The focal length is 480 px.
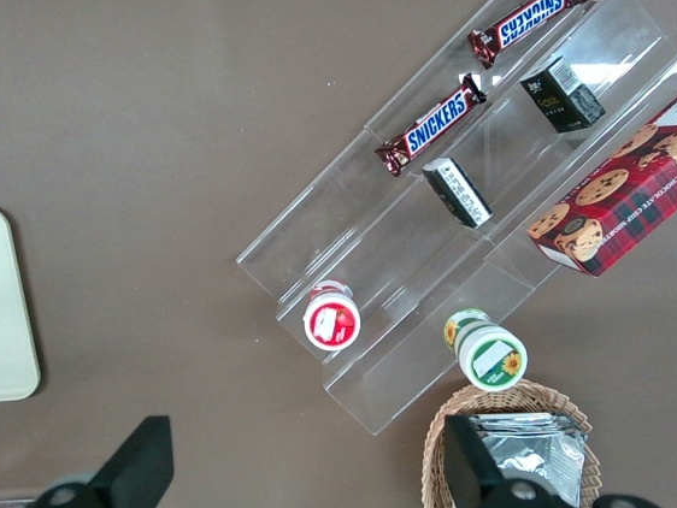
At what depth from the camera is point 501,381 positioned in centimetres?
38.7

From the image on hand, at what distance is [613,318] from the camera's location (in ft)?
2.053

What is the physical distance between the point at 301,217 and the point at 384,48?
0.735ft

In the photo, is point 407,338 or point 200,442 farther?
point 200,442

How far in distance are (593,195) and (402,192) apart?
8.77 inches

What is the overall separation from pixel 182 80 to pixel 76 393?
422 mm

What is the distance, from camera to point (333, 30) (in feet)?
1.846

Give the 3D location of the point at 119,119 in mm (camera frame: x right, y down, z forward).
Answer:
(-259, -160, 572)

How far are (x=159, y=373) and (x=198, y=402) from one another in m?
0.063

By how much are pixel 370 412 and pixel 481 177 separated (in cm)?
31.2

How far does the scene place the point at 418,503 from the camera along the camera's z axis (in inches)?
26.00

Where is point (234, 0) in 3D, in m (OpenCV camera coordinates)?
(-0.120, -0.292, 0.554)

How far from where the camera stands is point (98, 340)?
617 millimetres

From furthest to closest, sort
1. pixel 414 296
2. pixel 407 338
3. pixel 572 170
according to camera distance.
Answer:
pixel 414 296
pixel 407 338
pixel 572 170

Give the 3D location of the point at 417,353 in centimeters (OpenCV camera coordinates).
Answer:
(8.9, 11.3, 54.1)

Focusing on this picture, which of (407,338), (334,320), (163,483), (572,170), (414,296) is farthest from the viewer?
(414,296)

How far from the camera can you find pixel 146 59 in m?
0.563

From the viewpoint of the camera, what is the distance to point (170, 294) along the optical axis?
23.99 inches

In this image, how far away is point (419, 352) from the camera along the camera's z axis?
0.539 metres

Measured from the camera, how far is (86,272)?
602mm

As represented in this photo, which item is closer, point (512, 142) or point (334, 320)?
point (334, 320)

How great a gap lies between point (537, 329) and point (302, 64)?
1.465 ft

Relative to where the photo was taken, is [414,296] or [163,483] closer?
[163,483]
